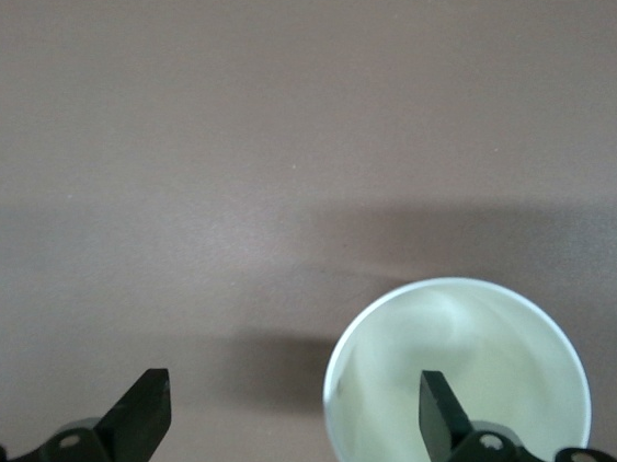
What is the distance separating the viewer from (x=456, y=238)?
0.206 metres

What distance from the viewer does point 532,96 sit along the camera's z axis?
7.98 inches

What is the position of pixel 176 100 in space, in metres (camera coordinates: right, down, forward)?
(-0.069, -0.069, 0.225)

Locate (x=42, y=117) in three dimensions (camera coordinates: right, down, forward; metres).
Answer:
(-0.146, -0.062, 0.235)

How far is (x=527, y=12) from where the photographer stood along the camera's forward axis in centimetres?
20.4

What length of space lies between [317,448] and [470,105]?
0.188 m

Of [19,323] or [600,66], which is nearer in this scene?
[600,66]

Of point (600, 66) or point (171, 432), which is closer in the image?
point (600, 66)

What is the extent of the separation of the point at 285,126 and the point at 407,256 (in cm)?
9.0

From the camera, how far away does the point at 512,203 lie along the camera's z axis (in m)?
0.203

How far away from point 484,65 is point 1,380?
30.4cm

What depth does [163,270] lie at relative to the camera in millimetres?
225

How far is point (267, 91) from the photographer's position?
21.9cm

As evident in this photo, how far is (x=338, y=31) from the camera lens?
21.5 cm

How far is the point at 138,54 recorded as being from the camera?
22.9 cm

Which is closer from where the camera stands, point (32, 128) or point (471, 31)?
point (471, 31)

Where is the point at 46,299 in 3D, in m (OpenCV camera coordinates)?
(-0.142, 0.037, 0.233)

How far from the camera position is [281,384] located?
215mm

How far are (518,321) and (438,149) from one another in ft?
0.292

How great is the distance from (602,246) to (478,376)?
0.281 ft

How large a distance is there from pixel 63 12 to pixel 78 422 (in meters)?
0.220
